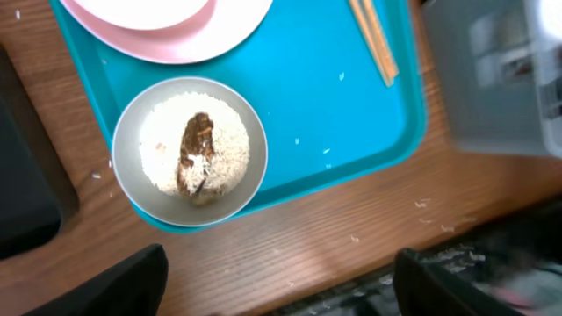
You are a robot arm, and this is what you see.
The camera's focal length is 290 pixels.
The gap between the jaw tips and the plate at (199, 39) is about 217 millimeters.
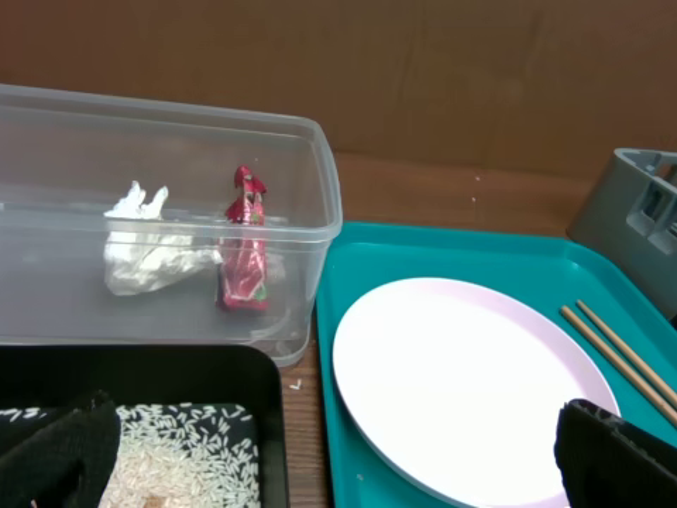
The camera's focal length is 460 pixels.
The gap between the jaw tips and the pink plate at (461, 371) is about 241 millimeters.
